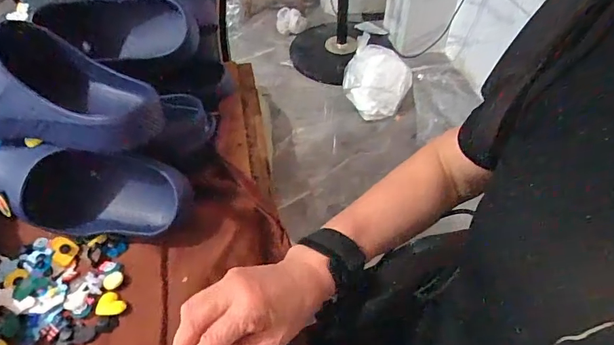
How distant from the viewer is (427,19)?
163.9cm

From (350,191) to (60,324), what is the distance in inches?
37.61

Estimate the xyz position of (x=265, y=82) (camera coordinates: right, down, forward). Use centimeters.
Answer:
(-15.3, -33.8, 158.2)

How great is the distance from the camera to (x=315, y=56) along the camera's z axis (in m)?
1.706

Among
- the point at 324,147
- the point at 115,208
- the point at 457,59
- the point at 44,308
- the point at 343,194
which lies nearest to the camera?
the point at 44,308

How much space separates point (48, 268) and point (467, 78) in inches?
58.21

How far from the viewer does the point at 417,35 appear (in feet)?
5.534

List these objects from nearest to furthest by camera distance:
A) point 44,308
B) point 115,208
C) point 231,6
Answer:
1. point 44,308
2. point 115,208
3. point 231,6

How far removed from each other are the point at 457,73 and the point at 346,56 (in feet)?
1.382

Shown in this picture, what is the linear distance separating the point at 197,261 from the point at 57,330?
0.151m

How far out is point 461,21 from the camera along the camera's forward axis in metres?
1.539

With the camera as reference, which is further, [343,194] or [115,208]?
[343,194]

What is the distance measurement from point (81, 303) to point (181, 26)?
342mm

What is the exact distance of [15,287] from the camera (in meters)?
0.447

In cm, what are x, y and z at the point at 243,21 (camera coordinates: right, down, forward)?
(-27.5, -65.5, 184.0)

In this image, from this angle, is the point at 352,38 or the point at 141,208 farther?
the point at 352,38

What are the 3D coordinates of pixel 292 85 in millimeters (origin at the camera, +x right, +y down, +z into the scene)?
(-55, -326, 1586)

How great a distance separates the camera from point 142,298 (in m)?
0.451

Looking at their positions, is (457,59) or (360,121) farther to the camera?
(457,59)

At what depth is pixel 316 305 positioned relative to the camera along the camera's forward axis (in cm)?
35.4

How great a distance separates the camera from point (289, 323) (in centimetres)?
33.8

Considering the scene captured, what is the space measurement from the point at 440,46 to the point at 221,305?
1.576 metres

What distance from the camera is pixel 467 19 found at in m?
1.518
